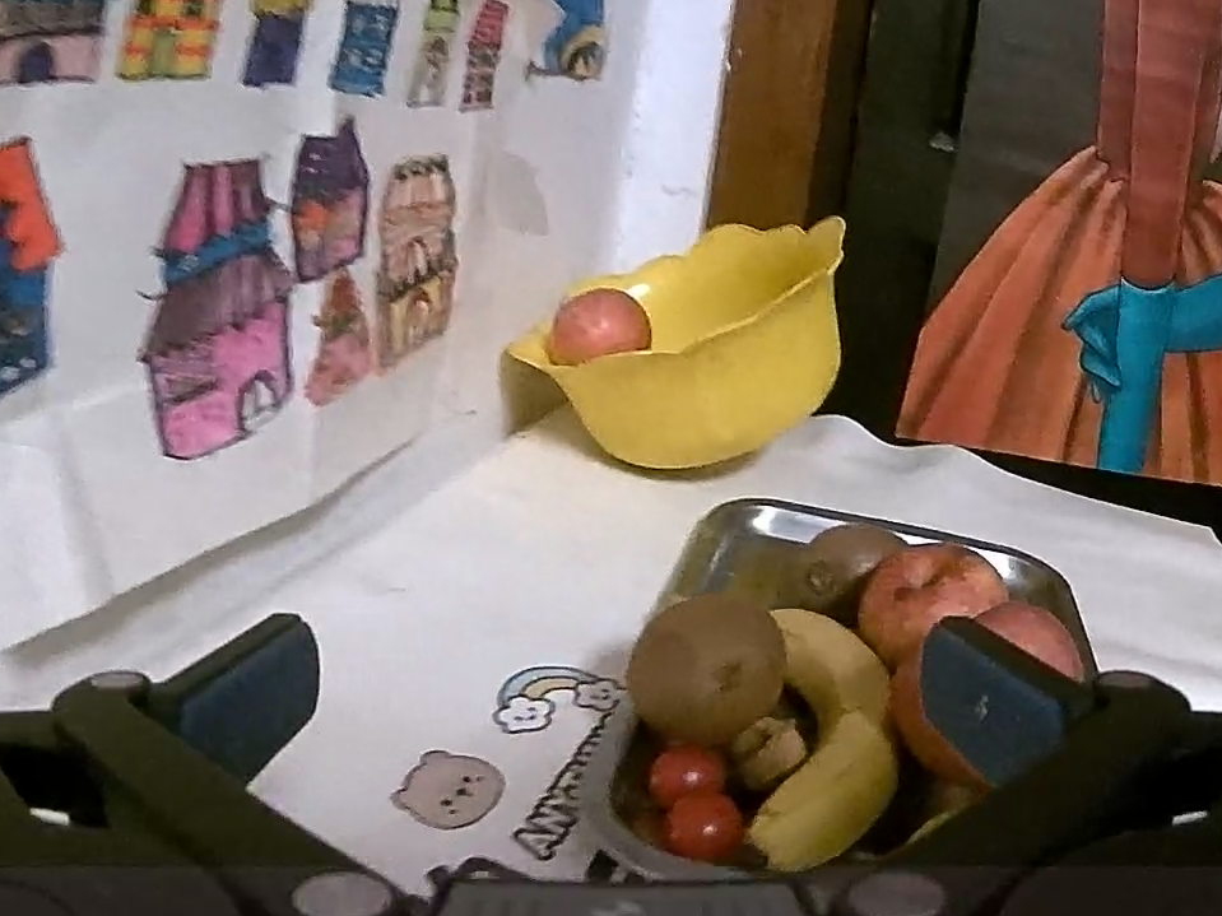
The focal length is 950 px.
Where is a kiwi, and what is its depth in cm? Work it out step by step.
Pixel: (707, 658)
Endpoints: (640, 717), (772, 619)
Apparent span = √((772 − 640)² + (717 − 619)²) = 164 px
Real span ≈ 5.5 cm
Depth = focal length × real span ÷ apparent span = 950 × 5.5 ÷ 164 = 31.9 cm
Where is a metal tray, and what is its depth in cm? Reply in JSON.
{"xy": [742, 548], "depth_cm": 49.9}
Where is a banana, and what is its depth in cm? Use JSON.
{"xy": [827, 664], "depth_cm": 35.5}
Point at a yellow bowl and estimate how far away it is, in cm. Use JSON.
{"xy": [714, 415], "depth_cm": 53.3}
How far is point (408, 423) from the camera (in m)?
0.492
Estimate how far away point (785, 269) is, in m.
0.627
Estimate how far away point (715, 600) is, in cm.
31.9
